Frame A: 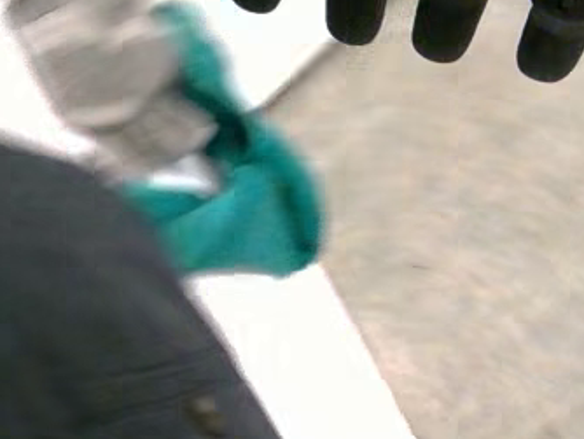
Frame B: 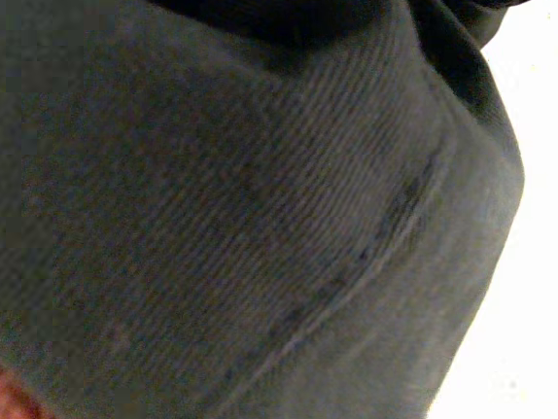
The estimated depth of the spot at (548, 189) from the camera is 49.2 cm.
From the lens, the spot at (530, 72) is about 49.5 cm away.
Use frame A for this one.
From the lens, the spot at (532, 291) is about 70.2 cm away.
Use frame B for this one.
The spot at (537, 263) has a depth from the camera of 48.9 cm.
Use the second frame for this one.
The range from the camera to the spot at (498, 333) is 48.7 cm.
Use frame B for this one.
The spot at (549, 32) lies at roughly 49.7 cm from the camera.
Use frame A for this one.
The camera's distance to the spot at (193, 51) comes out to 61.2 cm.
